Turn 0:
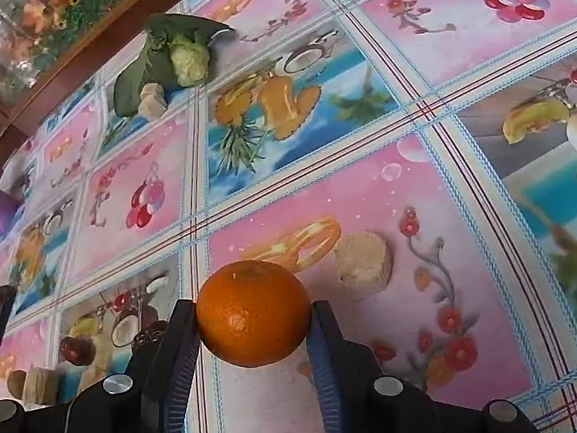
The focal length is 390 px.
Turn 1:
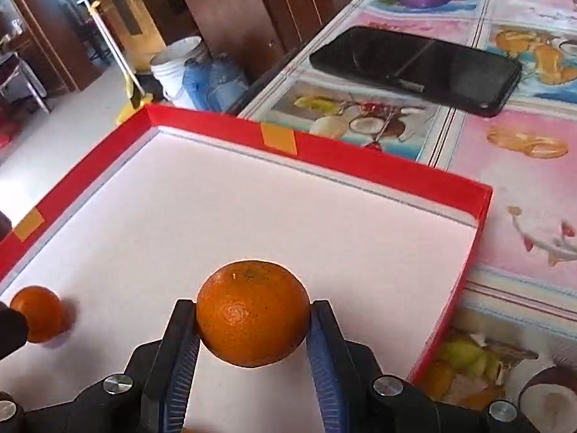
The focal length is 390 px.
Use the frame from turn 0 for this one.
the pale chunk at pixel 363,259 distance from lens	160 mm
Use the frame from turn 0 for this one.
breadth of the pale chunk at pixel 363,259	25 mm
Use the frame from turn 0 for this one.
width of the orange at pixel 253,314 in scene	34 mm
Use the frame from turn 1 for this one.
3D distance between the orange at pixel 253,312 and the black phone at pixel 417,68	240 mm
